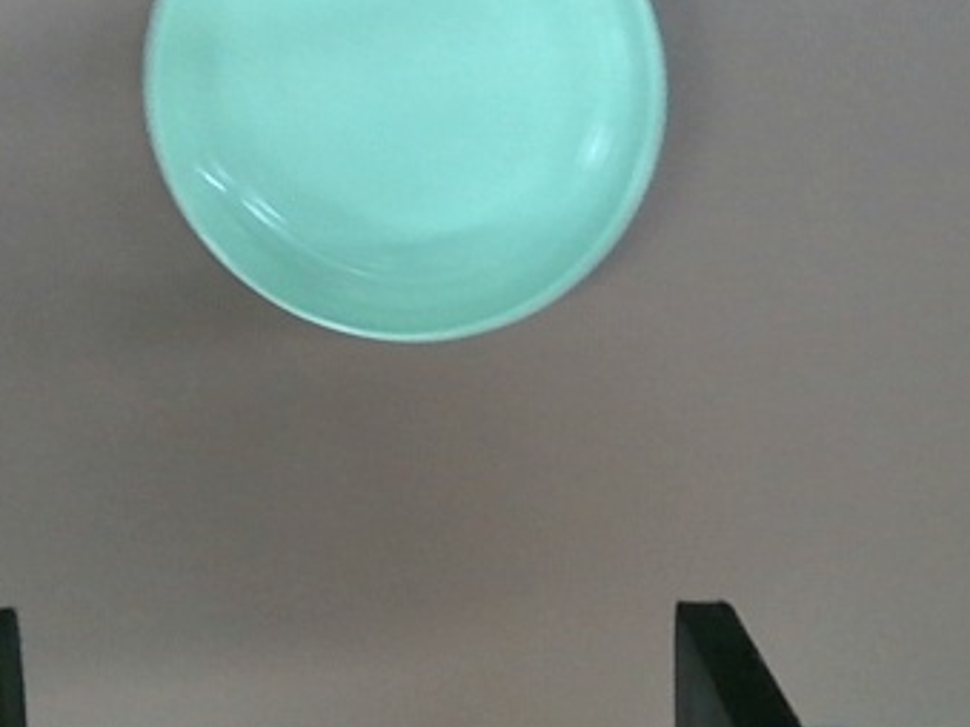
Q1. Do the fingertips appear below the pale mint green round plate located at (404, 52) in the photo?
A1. yes

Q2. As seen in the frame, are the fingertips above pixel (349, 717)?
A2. yes

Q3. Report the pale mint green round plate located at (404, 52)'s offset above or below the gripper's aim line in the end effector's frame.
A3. 9.4 cm up

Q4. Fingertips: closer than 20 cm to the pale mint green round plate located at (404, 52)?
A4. no

